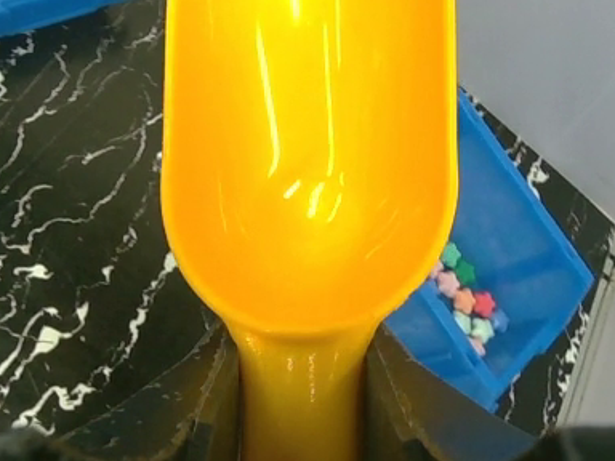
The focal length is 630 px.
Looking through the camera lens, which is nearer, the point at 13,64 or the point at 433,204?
the point at 433,204

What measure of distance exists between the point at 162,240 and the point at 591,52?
418mm

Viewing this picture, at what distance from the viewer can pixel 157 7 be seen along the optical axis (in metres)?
0.541

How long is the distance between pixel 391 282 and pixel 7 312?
382mm

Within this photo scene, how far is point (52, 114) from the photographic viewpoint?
47.4 cm

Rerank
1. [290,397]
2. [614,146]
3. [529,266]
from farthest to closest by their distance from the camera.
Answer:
[614,146] > [529,266] > [290,397]

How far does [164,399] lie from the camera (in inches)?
3.83

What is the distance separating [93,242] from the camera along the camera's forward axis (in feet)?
1.506

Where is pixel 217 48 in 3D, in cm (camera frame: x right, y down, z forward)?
(-1.7, -3.5, 12.0)

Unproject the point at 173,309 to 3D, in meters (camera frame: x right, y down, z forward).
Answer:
(-0.100, 0.059, 0.469)

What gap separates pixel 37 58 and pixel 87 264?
16.7 centimetres

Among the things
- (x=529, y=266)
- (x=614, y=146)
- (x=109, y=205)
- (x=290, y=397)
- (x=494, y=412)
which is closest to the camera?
(x=494, y=412)

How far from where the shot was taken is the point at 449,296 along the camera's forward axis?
1.853ft

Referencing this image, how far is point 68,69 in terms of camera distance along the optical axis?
1.608 feet

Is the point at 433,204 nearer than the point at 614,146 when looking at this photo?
Yes

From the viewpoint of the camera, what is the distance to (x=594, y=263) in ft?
2.272

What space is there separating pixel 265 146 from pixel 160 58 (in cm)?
44.4

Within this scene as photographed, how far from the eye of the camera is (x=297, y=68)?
0.119 metres

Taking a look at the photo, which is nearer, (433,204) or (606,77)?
(433,204)

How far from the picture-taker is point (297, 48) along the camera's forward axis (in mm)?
119

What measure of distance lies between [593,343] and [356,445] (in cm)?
62.5

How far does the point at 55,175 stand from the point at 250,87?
0.386 meters

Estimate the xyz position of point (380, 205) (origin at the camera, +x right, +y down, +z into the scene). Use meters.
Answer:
(0.013, -0.004, 0.114)
